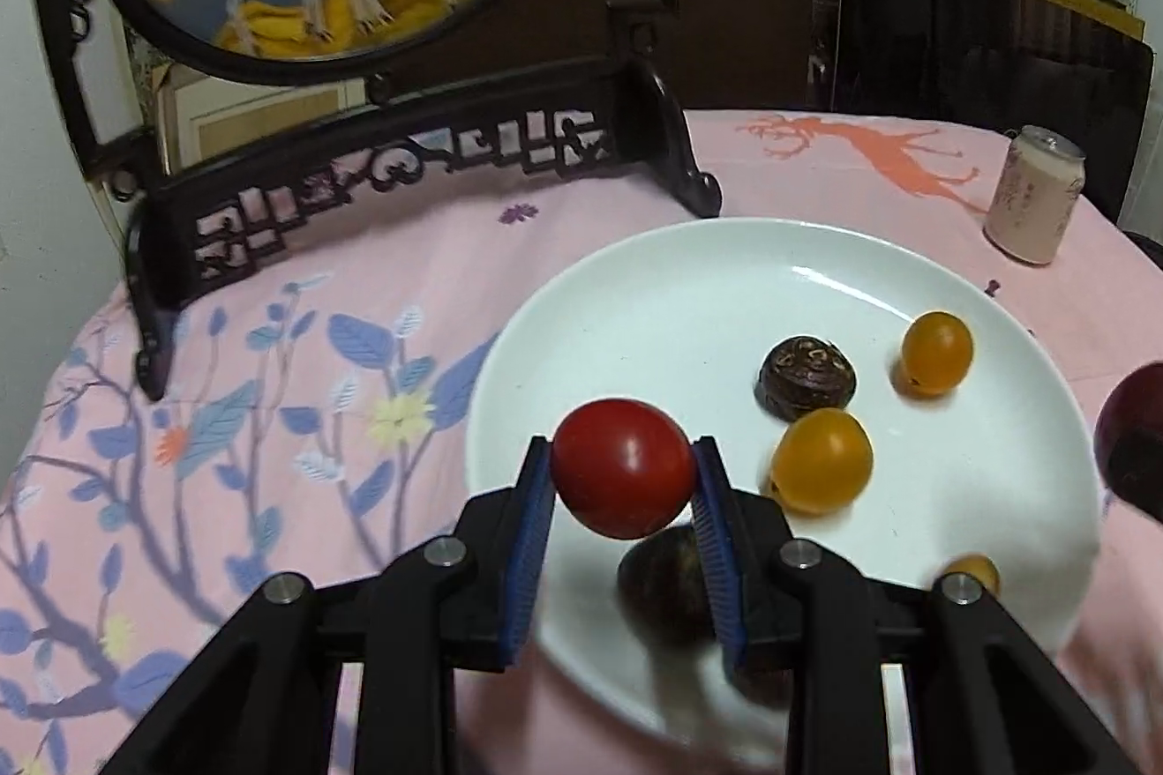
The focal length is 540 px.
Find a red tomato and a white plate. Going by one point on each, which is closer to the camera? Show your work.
Red tomato: pixel (621, 479), depth ≈ 10.3 cm
White plate: pixel (646, 301), depth ≈ 26.0 cm
Compare the depths: 10.3 < 26.0
Answer: red tomato
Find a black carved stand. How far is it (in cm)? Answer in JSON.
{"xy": [407, 168], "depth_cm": 32.4}
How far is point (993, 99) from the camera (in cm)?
91.3
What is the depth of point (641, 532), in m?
0.11
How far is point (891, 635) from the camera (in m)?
0.06
